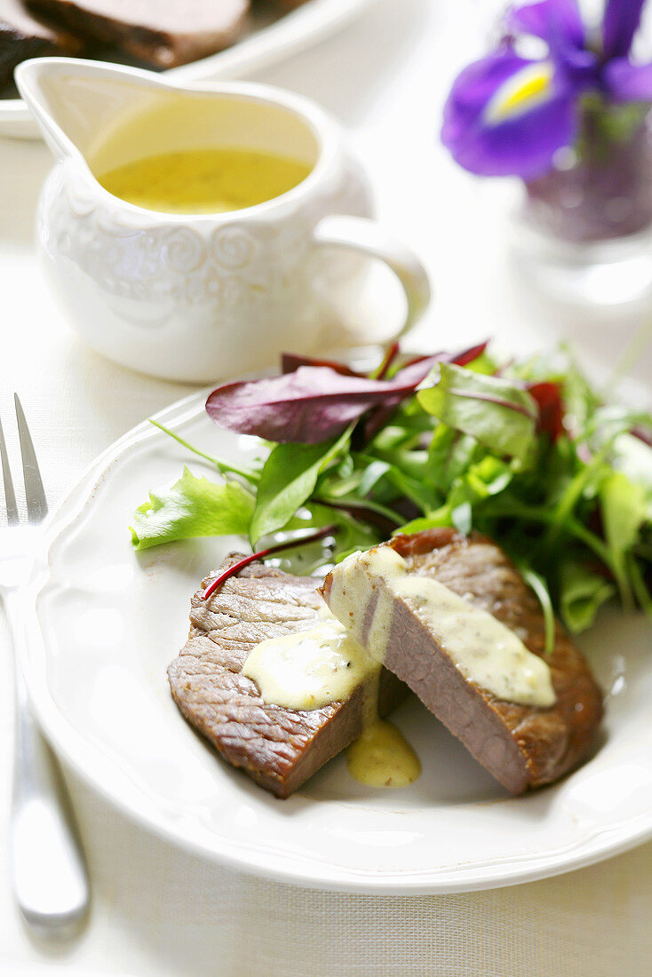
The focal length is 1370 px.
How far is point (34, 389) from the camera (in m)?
0.425
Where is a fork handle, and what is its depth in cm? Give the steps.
Location: (40, 817)
Edges: (11, 594), (58, 928)
Apparent span = √((58 − 11)² + (928 − 594)²) = 337 px
Physical span ≈ 9.2 cm
Depth = focal length × physical span ÷ apparent span = 1370 × 9.2 ÷ 337 = 37.4 cm
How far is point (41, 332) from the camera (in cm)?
44.8
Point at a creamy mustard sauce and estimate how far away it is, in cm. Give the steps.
Location: (441, 621)
Edges: (334, 569), (555, 696)
Apparent span = √((555 − 334)² + (696 − 569)²) = 255 px
Physical span ≈ 7.5 cm
Depth = focal length × physical span ÷ apparent span = 1370 × 7.5 ÷ 255 = 40.3 cm
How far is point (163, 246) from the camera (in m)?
0.433
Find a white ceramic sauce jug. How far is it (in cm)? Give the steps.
Location: (201, 257)
Edges: (16, 78), (402, 330)
Apparent span = √((402 − 16)² + (330 − 78)²) = 461 px
Physical span ≈ 15.3 cm
Depth = focal length × physical span ÷ apparent span = 1370 × 15.3 ÷ 461 = 45.5 cm
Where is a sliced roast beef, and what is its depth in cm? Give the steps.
Location: (461, 699)
Edges: (391, 540), (569, 769)
Apparent span = √((569 − 391)² + (769 − 540)²) = 290 px
Physical span ≈ 8.5 cm
Depth = focal length × physical span ÷ apparent span = 1370 × 8.5 ÷ 290 = 40.2 cm
